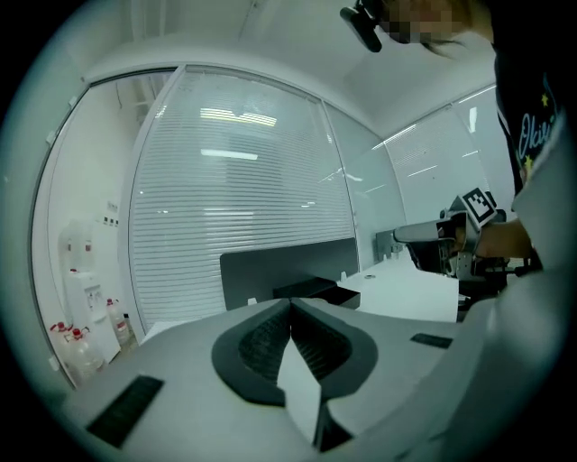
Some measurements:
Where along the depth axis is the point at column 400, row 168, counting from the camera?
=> 56.6 inches
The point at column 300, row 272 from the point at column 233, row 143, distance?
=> 28.2 inches
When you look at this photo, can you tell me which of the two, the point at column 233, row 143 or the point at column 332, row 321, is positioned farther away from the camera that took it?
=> the point at column 233, row 143
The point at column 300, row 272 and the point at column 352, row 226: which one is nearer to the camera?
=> the point at column 300, row 272
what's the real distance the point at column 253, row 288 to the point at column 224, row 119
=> 33.7 inches
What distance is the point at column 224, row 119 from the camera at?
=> 23.0 inches
